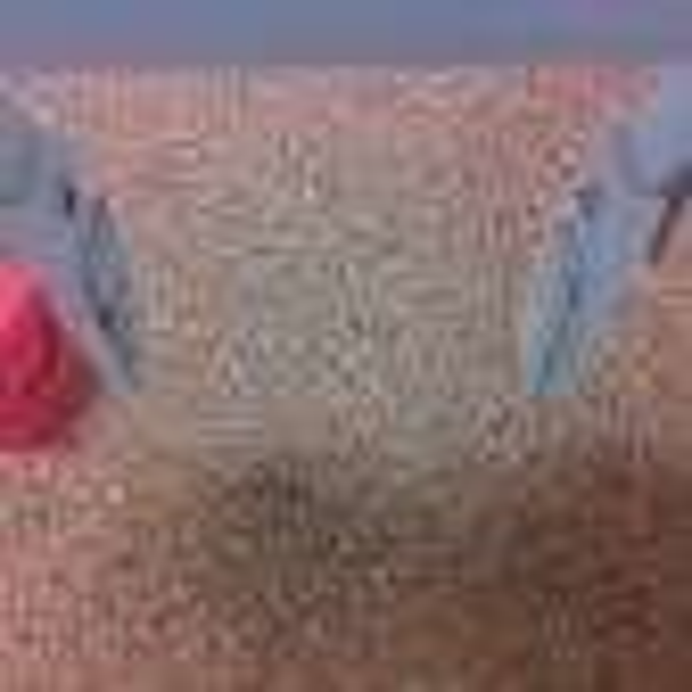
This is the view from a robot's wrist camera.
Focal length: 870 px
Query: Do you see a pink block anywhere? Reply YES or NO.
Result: YES
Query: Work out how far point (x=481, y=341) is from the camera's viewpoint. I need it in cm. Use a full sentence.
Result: The depth of point (x=481, y=341) is 25.0 centimeters.
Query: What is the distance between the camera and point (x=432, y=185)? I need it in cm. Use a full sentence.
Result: Along the camera's viewing axis, point (x=432, y=185) is 30.5 centimeters out.
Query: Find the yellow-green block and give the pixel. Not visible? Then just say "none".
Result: none
